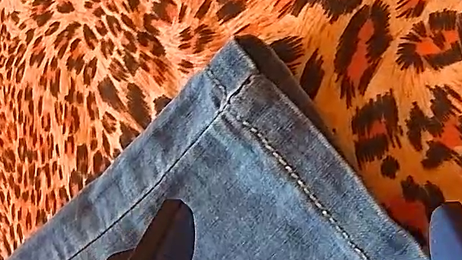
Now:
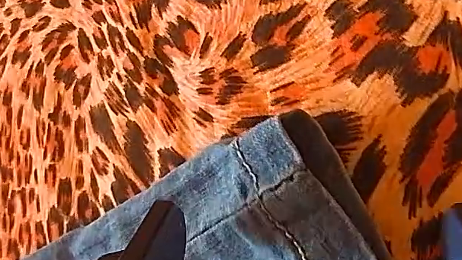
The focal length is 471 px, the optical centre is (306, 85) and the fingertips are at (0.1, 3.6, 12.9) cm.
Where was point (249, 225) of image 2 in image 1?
[224, 129]
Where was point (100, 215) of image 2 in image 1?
[111, 163]
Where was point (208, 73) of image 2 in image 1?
[186, 32]
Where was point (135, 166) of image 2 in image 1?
[136, 117]
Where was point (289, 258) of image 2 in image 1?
[257, 149]
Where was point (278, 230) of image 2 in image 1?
[245, 127]
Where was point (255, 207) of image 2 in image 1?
[225, 111]
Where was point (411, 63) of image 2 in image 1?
out of view
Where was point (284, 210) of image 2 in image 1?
[247, 108]
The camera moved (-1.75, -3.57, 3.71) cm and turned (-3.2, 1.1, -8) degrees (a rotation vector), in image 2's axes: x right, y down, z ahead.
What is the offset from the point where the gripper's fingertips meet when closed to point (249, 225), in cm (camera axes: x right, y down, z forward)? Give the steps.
In image 1: (224, 129)
Lens distortion: small
Without the rotation = (224, 129) rotated by (3.2, -1.1, 8) degrees = (211, 90)
Disparity in y = 90 - 225 = -135 px
Pixels from centre = 90 - 85 = 5 px
Depth = (focal length × move down - pixels from centre × move ahead) / disparity = (471 × (-3.57) - 5 × 3.71) / (-135) = (-1681.47 - 18.55) / (-135) = -1700.02 / (-135) = 12.6 cm
Right of the camera ≈ -1.6 cm
Down from the camera ≈ 3.9 cm
From the fingertips = (right, down, depth) - fingertips = (-1.6, 3.9, 12.6) - (0.1, 3.6, 12.9) = (-1.7, 0.3, -0.3) cm
Would the fingertips close on that exact spot? yes
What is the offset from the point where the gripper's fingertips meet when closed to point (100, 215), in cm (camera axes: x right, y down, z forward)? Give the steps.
In image 1: (111, 163)
Lens distortion: noticeable, but triangulation still works here
Without the rotation = (111, 163) rotated by (3.2, -1.1, 8) degrees = (94, 108)
Disparity in y = 108 - 215 = -107 px
Pixels from centre = 108 - 85 = 23 px
Depth = (focal length × move down - pixels from centre × move ahead) / disparity = (471 × (-3.57) - 23 × 3.71) / (-107) = (-1681.47 - 85.33) / (-107) = -1766.8 / (-107) = 16.5 cm
Right of the camera ≈ -8.0 cm
Down from the camera ≈ 5.0 cm
From the fingertips = (right, down, depth) - fingertips = (-8.0, 5.0, 16.5) - (0.1, 3.6, 12.9) = (-8.1, 1.4, 3.6) cm
Would the fingertips close on that exact spot? no
